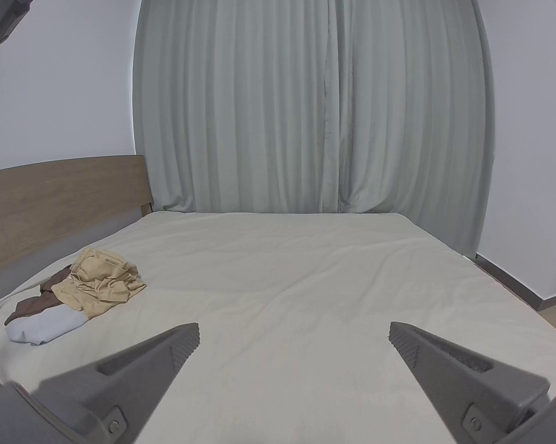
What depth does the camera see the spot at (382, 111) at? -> Its depth is about 1.168 meters.
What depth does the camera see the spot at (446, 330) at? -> Its depth is about 0.360 meters.
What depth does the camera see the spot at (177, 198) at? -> Its depth is about 1.541 meters.
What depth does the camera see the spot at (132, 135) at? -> Its depth is about 1.394 meters.
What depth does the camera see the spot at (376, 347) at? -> Its depth is about 0.362 meters.
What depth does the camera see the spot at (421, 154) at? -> Its depth is about 1.218 meters.
